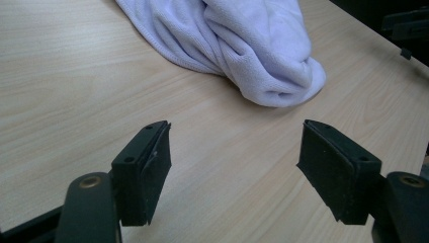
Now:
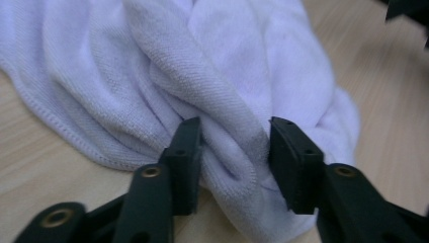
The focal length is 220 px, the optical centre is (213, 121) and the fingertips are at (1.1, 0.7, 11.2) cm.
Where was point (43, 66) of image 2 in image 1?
[147, 10]
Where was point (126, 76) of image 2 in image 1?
[191, 17]
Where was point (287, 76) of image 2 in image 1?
[280, 39]
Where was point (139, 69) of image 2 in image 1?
[198, 16]
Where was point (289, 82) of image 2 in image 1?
[280, 42]
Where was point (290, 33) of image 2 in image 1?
[286, 22]
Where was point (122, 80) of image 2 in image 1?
[190, 18]
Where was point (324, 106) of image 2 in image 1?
[300, 58]
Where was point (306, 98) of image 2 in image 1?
[287, 49]
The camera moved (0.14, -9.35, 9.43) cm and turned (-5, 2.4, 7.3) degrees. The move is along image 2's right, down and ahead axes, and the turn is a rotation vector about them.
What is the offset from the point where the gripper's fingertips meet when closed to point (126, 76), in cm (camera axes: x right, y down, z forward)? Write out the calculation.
In image 1: (191, 17)
Lens distortion: small
Corrected for the turn = (191, 17) rotated by (5, -2.4, -7.3) degrees = (165, -4)
Disparity in y = -4 - 76 = -80 px
Pixels from centre = -4 - 121 = -125 px
Depth = (focal length * move down - pixels from centre * move ahead) / disparity = (220 * (-9.35) - (-125) * 9.43) / (-80) = (-2057 - (-1178.75)) / (-80) = -878.25 / (-80) = 11.0 cm
Right of the camera = (x - centre x) * depth / focal length = (126 - 213) * 11.0 / 220 = -4.3 cm
Down from the camera = (y - centre y) * depth / focal length = (76 - 121) * 11.0 / 220 = -2.2 cm
Offset = (right, down, depth) - fingertips = (-4.3, -2.2, 11.0) - (1.1, 0.7, 11.2) = (-5.4, -2.9, -0.2) cm
Is that point where the fingertips would close? no
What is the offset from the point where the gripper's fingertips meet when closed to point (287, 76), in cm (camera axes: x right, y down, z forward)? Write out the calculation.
In image 1: (280, 39)
Lens distortion: small
Corrected for the turn = (280, 39) rotated by (5, -2.4, -7.3) degrees = (260, 10)
Disparity in y = 10 - 76 = -66 px
Pixels from centre = 10 - 121 = -111 px
Depth = (focal length * move down - pixels from centre * move ahead) / disparity = (220 * (-9.35) - (-111) * 9.43) / (-66) = (-2057 - (-1046.73)) / (-66) = -1010.27 / (-66) = 15.3 cm
Right of the camera = (x - centre x) * depth / focal length = (287 - 213) * 15.3 / 220 = 5.1 cm
Down from the camera = (y - centre y) * depth / focal length = (76 - 121) * 15.3 / 220 = -3.1 cm
Offset = (right, down, depth) - fingertips = (5.1, -3.1, 15.3) - (1.1, 0.7, 11.2) = (4.0, -3.8, 4.1) cm
Is that point where the fingertips would close? no
